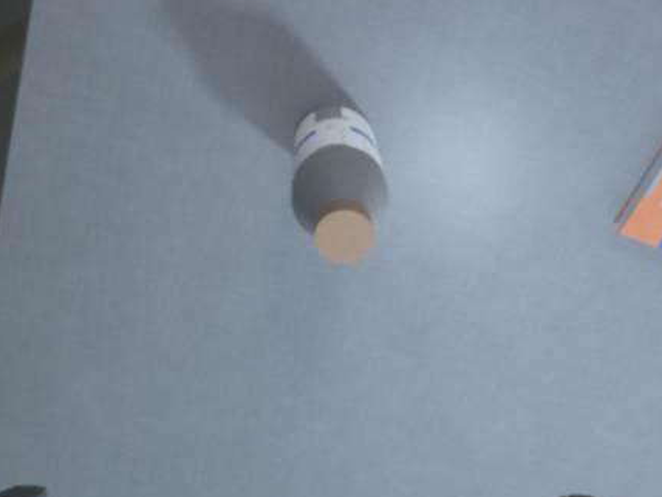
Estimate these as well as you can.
How far is pixel (390, 8) located from the bottle at (337, 180)? Report lengths in m.
Answer:
0.141 m
How far is pixel (25, 442) located from pixel (367, 361)? Report lengths in m.
Answer:
0.290 m
How far is pixel (149, 493) located from pixel (509, 149)? Report lengths in m.
Answer:
0.425 m
How far is pixel (545, 160) located from pixel (75, 330)? Report lengths in m.
Answer:
0.374 m
